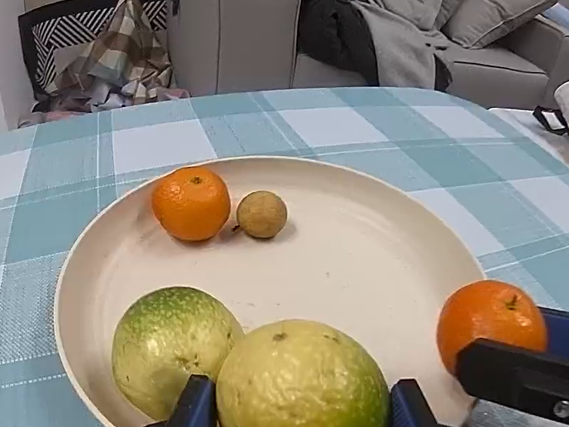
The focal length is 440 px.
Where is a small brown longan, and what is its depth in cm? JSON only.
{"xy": [262, 213], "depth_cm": 22.4}
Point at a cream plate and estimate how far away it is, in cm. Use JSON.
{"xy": [356, 264], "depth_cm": 22.9}
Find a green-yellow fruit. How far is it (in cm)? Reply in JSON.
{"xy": [173, 351], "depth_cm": 12.8}
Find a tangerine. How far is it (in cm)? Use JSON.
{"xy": [191, 204], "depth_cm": 20.8}
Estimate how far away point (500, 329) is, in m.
0.130
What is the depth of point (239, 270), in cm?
21.7
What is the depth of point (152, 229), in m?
0.225
